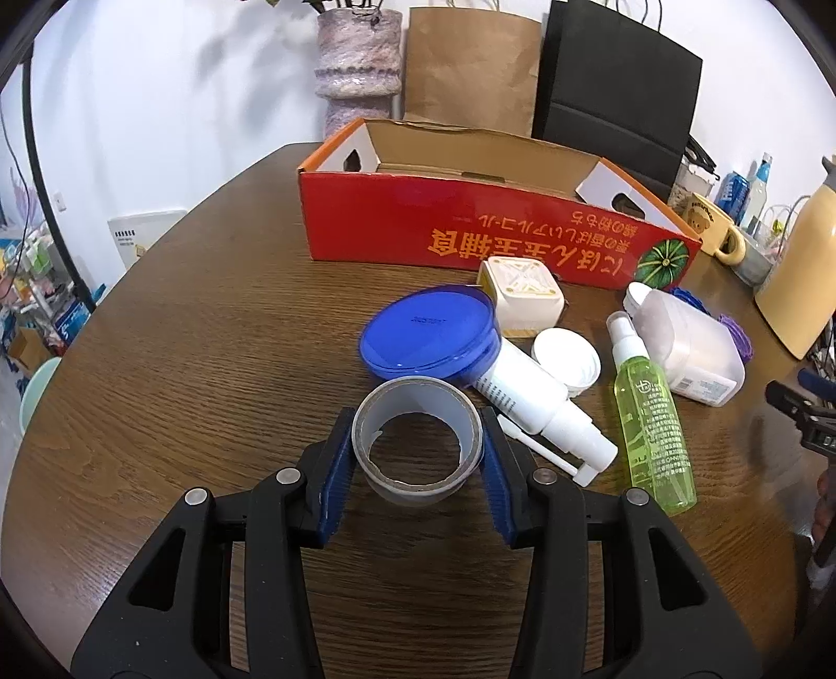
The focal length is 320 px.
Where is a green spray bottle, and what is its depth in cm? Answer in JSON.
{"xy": [657, 456], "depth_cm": 10.6}
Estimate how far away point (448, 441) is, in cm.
13.8
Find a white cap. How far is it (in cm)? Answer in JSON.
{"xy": [628, 345], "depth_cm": 15.5}
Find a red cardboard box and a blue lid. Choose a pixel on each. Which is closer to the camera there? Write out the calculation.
Red cardboard box: at (390, 191), depth ≈ 18.1 cm
Blue lid: at (442, 333), depth ≈ 14.0 cm
Depths: 14.0 < 18.1
Closer: blue lid
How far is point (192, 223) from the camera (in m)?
0.27
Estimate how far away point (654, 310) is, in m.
0.17
